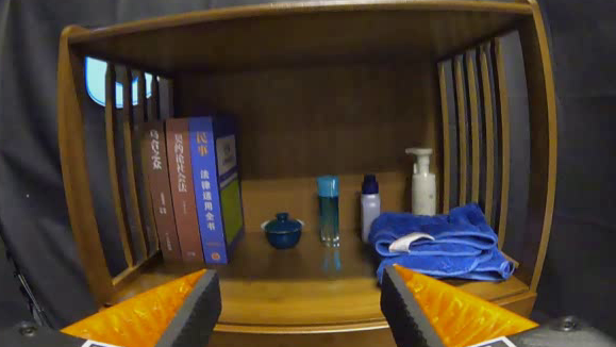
**What is the distance between the camera and the countertop seen at [294, 291]?**
I'd say 44.2cm.

**Tell me how far into the scene the folded blue towel seen at [442, 243] sits, measured from the camera.**
The camera is 42.1cm from the folded blue towel seen at [442, 243].

**Figure out whether the white pump bottle seen at [423, 180] or the point at [598, 179] is nearer the camera.**
The white pump bottle seen at [423, 180] is nearer the lens.

**Report the point-to-point distance between the point at [330, 336] and the teal bottle seen at [329, 210].**
roughly 28.6cm

**Is the small blue lidded cup seen at [284, 228] out past 26cm from the camera?**
yes

**How far does the point at [330, 336] lie from the point of view of this shot?**
34.6cm, roughly.

**What's the z-distance of the teal bottle seen at [329, 210] from the camera?**
The depth is 59.7cm.

